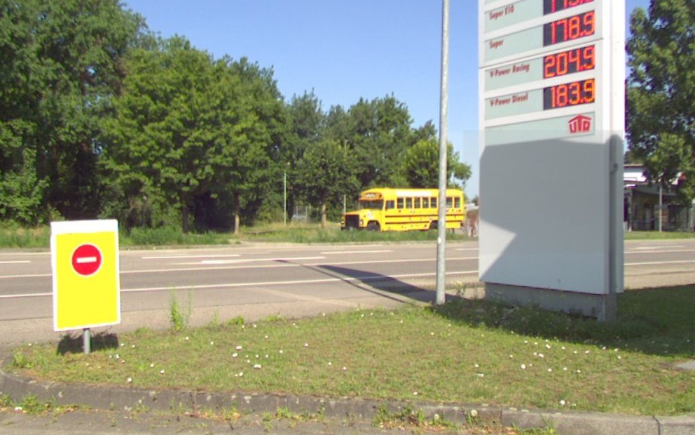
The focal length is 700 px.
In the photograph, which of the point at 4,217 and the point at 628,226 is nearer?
the point at 628,226

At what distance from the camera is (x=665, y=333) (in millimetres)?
8597

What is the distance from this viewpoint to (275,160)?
148 ft

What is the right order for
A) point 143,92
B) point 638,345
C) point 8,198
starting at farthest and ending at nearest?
point 8,198 → point 143,92 → point 638,345

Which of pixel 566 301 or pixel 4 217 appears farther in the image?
pixel 4 217

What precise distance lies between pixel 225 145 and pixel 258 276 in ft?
57.7

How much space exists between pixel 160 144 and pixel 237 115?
4.01 meters

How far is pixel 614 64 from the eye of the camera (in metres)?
8.92

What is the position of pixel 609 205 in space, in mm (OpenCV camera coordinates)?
(3126, -139, 8776)

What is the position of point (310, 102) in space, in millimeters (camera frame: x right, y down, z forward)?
(-4184, -12145, 76138)

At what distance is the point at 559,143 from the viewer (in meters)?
9.29

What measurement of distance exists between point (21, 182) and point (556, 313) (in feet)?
104

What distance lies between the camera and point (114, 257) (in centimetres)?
656

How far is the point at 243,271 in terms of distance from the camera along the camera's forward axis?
1630 centimetres

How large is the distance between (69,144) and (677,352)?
3448cm

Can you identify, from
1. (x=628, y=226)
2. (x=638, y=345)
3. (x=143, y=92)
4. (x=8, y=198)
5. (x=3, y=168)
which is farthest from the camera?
(x=3, y=168)

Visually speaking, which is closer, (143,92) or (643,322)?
(643,322)

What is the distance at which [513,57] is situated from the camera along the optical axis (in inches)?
388

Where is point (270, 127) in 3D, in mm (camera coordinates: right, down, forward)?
(-4696, -5288, 42014)

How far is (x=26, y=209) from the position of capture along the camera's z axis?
114 feet

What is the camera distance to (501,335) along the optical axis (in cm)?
814

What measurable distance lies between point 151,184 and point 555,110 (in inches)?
986

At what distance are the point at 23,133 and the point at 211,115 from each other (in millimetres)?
13688
